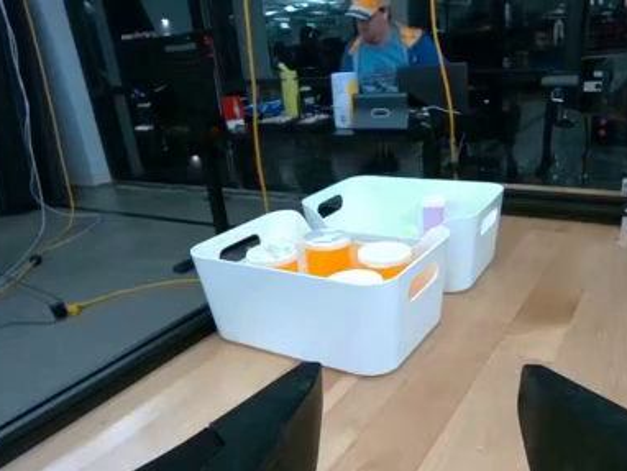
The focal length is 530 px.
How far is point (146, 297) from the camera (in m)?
2.768
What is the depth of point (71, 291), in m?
2.890
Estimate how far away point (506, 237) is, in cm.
67.9
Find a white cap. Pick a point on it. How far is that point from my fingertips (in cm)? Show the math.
Where the fingertips would meet: pixel (425, 393), depth: about 11.0 cm
White cap: pixel (379, 255), depth: about 45.1 cm
Forward = object depth - fingertip depth = 45.1 - 11.0 = 34.1 cm
Right of the fingertips: about -0.7 cm
Down from the fingertips: about -5.7 cm
Distance = sqrt(forward^2 + right^2 + down^2) = sqrt(34.1^2 + (-0.7)^2 + (-5.7)^2) = 34.6 cm
